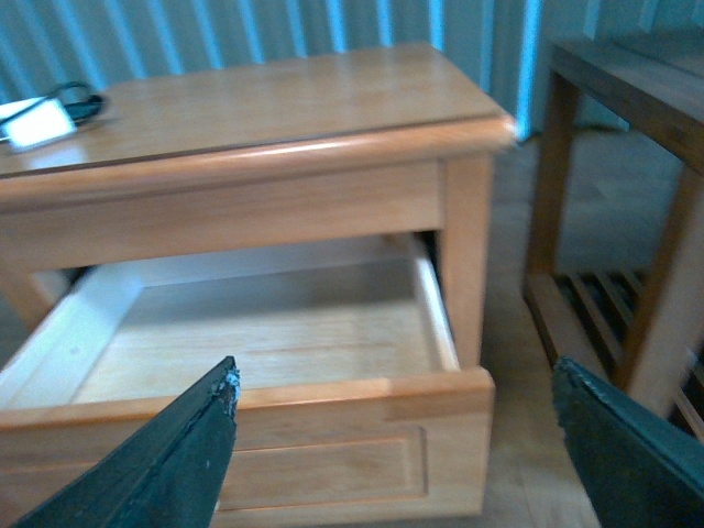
approach-axis distance from the fingertips to the drawer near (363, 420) (cm): 9.7
the drawer side-to-side offset from the jaws (cm; use signs: + is left): +0.2
Image-frame vertical shift to point the jaws at the drawer: down
